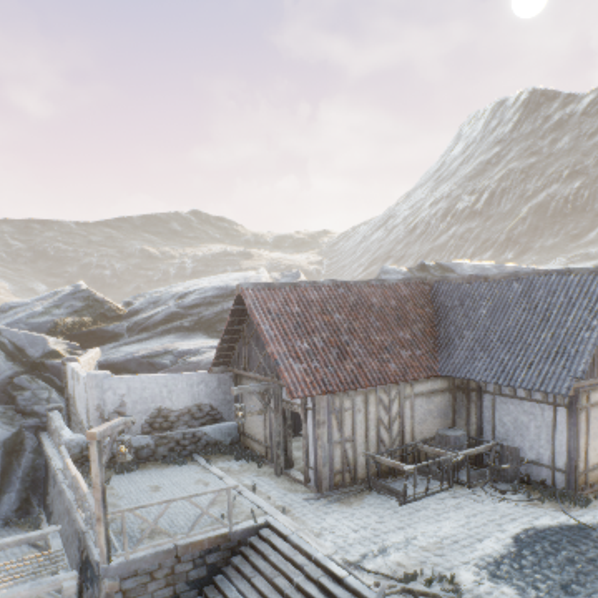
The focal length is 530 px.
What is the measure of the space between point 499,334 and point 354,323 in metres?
4.37

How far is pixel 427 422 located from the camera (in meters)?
16.5

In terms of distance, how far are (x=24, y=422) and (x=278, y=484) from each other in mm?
13693

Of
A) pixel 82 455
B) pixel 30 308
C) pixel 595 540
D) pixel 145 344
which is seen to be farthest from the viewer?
pixel 30 308

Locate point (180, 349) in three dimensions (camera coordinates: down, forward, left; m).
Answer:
(2.83, 27.79, 6.26)

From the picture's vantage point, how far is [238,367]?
18.3 meters

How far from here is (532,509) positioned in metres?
13.1

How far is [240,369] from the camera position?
60.1 feet

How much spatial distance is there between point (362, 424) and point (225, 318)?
19041 mm

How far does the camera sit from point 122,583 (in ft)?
36.7

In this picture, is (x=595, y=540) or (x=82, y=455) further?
(x=82, y=455)

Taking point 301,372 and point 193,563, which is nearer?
point 193,563

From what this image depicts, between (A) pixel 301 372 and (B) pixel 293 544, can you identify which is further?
(A) pixel 301 372

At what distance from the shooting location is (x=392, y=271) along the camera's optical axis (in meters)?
37.4

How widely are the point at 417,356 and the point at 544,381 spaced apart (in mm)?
4088

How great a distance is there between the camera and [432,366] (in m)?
16.7

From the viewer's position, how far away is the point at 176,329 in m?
32.1

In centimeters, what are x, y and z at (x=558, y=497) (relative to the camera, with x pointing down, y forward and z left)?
(534, 1365, -692)

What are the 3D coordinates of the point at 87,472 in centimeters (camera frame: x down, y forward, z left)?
(577, 1685, 695)

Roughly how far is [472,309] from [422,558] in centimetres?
897

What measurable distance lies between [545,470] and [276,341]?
8386 mm

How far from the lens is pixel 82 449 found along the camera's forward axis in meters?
17.3

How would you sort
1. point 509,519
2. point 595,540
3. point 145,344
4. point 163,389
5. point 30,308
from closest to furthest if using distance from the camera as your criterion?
1. point 595,540
2. point 509,519
3. point 163,389
4. point 145,344
5. point 30,308
